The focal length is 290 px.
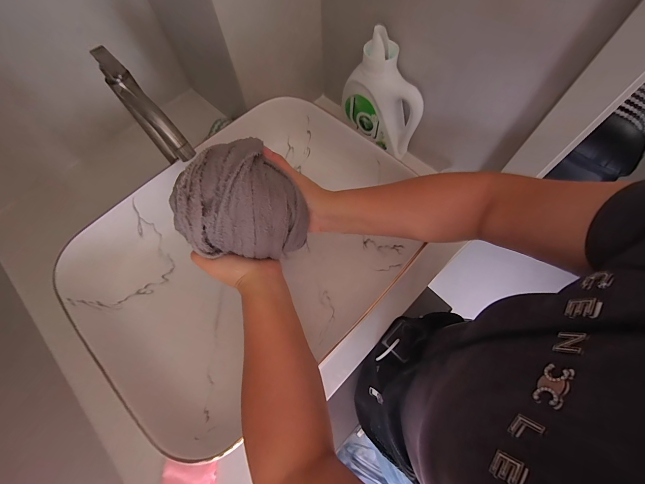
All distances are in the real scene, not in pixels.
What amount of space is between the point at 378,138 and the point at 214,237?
0.393 m

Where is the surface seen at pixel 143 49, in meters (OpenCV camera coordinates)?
(-0.382, -0.412, 0.628)

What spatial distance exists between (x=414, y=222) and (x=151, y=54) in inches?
26.76

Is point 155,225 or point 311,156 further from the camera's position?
point 311,156

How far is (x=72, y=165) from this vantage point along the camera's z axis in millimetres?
657

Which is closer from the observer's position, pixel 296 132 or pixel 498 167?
pixel 498 167

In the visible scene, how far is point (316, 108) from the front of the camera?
542 mm

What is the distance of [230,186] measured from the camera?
1.017 feet

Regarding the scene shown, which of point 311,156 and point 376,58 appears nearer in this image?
point 376,58

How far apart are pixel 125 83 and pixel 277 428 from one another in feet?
1.471

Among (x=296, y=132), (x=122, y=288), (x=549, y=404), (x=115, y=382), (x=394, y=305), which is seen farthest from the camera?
(x=394, y=305)

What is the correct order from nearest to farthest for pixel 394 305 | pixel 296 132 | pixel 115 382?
pixel 115 382 → pixel 296 132 → pixel 394 305

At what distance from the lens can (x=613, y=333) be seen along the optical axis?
0.641ft

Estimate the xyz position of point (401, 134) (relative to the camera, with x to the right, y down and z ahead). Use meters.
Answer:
(0.159, -0.214, 0.586)

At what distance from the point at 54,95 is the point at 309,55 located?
0.514 m

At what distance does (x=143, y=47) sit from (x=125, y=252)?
45.3cm

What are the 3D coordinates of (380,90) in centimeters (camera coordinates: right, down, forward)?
(9.8, -25.8, 49.9)

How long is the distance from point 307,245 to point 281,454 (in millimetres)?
340

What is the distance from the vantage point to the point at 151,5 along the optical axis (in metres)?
0.587

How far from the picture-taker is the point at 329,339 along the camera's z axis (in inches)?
17.45

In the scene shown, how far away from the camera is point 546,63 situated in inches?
14.23

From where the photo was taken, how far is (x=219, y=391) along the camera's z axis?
0.430 meters

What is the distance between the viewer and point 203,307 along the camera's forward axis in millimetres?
501
